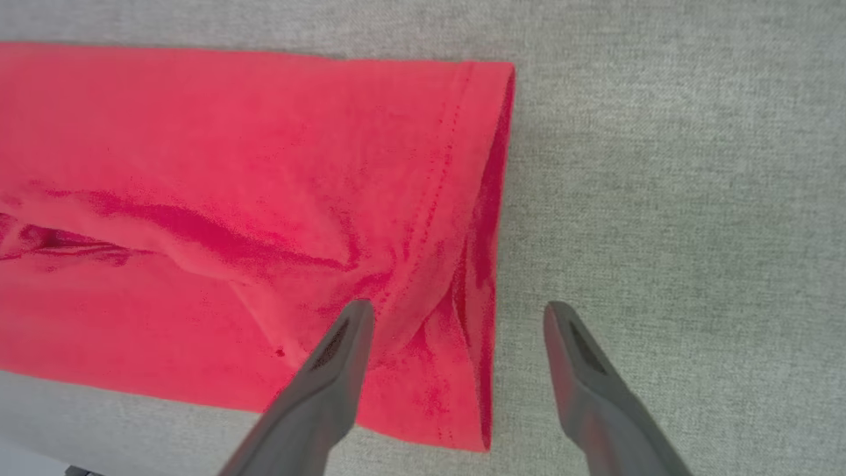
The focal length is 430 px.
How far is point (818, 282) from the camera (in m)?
0.13
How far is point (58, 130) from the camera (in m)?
0.17
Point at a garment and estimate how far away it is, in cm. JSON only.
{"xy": [158, 199], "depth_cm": 16.2}
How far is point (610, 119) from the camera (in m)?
0.14
